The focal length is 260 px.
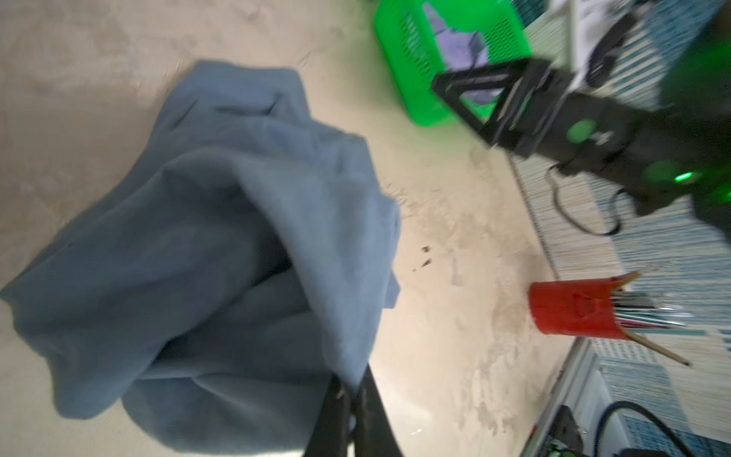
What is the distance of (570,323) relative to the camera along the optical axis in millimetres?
429

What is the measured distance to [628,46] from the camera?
44.0cm

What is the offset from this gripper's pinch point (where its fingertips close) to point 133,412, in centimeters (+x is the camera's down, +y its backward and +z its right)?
(6.9, -7.7, -14.5)

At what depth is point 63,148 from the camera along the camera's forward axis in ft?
0.619

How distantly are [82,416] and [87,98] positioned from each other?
21.4 cm

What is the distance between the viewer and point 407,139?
403 millimetres

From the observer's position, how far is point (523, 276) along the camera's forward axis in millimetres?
493

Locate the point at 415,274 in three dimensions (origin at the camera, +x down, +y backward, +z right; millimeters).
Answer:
(68, -343, 86)

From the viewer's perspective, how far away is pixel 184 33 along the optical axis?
25.7cm

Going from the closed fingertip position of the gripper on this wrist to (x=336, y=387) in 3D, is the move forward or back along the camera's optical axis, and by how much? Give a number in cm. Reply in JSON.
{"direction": "back", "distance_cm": 1.8}

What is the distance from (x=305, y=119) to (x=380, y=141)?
0.385 feet

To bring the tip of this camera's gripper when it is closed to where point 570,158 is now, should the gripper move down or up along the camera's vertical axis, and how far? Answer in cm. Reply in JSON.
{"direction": "up", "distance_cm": 10.1}

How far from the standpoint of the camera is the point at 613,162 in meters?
0.204

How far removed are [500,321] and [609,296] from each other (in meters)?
0.160

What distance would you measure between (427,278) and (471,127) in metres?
0.200

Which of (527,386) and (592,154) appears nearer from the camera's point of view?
(592,154)

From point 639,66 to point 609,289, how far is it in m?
0.360

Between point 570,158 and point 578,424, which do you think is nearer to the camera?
point 570,158

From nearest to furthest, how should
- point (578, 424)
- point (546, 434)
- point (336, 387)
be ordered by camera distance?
point (336, 387), point (546, 434), point (578, 424)

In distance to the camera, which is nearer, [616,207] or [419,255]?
[419,255]

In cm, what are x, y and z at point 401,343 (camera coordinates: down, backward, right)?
(13.7, -30.5, 5.9)

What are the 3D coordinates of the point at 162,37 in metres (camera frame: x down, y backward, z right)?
(-0.165, -0.245, -0.181)

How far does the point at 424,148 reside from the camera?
422 mm

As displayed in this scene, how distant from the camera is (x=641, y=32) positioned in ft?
1.397

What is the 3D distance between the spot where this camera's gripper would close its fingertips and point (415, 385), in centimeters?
25.7

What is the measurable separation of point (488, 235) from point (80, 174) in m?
0.529

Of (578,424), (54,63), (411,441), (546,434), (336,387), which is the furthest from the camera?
(578,424)
